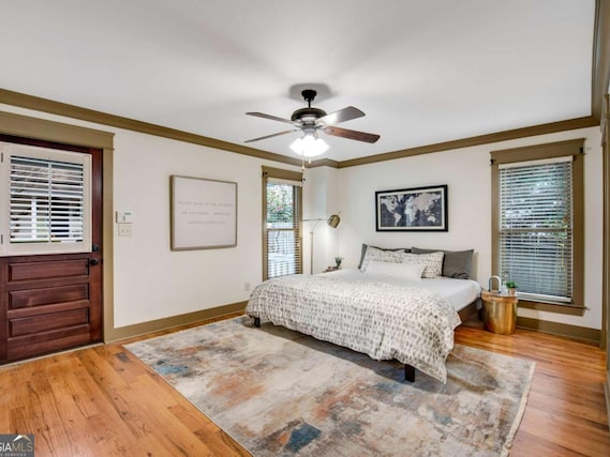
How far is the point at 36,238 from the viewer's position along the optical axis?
10.2 feet

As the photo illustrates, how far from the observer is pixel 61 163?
3.28m

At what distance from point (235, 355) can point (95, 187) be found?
2264mm

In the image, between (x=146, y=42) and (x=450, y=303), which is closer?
(x=146, y=42)

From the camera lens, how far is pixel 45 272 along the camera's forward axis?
10.5ft

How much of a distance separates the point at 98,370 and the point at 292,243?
10.7ft

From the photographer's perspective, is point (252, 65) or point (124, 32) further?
point (252, 65)

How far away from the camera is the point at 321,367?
2.89 meters

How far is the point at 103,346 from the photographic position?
3461mm

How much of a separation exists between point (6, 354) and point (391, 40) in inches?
162

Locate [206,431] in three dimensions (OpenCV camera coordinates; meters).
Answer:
(-0.61, 1.26, 2.04)

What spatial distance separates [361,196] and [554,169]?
8.65ft

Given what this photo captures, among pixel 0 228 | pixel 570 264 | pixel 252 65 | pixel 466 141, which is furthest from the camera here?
pixel 466 141

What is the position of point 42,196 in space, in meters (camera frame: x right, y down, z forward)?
(-2.48, -0.30, 3.15)

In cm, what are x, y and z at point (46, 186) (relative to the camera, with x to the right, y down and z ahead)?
(-247, -40, 318)

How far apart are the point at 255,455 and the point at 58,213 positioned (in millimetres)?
2911

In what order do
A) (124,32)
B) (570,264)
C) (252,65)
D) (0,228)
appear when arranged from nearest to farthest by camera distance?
(124,32)
(252,65)
(0,228)
(570,264)

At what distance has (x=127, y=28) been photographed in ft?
6.50

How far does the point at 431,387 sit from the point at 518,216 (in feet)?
8.44

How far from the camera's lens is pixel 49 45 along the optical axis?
217 cm

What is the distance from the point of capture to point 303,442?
1.93 meters

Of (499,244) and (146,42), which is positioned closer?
(146,42)

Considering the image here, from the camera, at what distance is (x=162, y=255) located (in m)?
3.99
